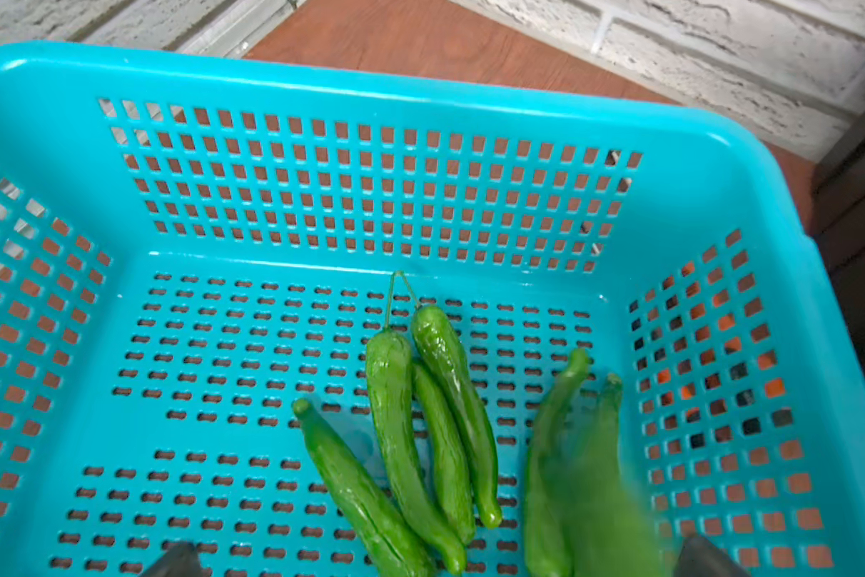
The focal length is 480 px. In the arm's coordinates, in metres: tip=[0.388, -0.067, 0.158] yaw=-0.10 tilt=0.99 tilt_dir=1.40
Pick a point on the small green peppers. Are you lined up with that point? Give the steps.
Small green peppers: at (400, 432)
Going straight down, the gripper lands at: (414, 564)
Offset right in the picture ≈ -0.007 m
Offset up in the picture ≈ 0.051 m
Picture right, in the arm's axes = (cos(yaw), sin(yaw)) = (cos(-0.10), sin(-0.10)) = (0.995, -0.100)
Picture up, in the arm's axes = (-sin(yaw), cos(yaw)) = (0.100, 0.995)
Move = offset right * picture right + offset up * picture up = -0.007 * (0.995, -0.100) + 0.051 * (0.100, 0.995) = (-0.002, 0.051) m
Target = tip + move = (0.388, -0.067) + (-0.002, 0.051) = (0.386, -0.016) m
Distance to move = sqrt((-0.002)^2 + 0.051^2) = 0.051 m
Lined up (within 0.02 m)? 0.051 >= 0.02, so no
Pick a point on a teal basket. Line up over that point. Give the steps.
Teal basket: at (363, 85)
Going straight down, the gripper lands at: (414, 564)
Offset right in the picture ≈ -0.031 m
Offset up in the picture ≈ 0.170 m
Picture right, in the arm's axes = (cos(yaw), sin(yaw)) = (cos(-0.10), sin(-0.10)) = (0.995, -0.100)
Picture up, in the arm's axes = (-sin(yaw), cos(yaw)) = (0.100, 0.995)
Move = offset right * picture right + offset up * picture up = -0.031 * (0.995, -0.100) + 0.170 * (0.100, 0.995) = (-0.014, 0.172) m
Target = tip + move = (0.388, -0.067) + (-0.014, 0.172) = (0.374, 0.105) m
Distance to move = sqrt((-0.014)^2 + 0.172^2) = 0.173 m
Lined up already (within 0.02 m)? 0.173 >= 0.02, so no
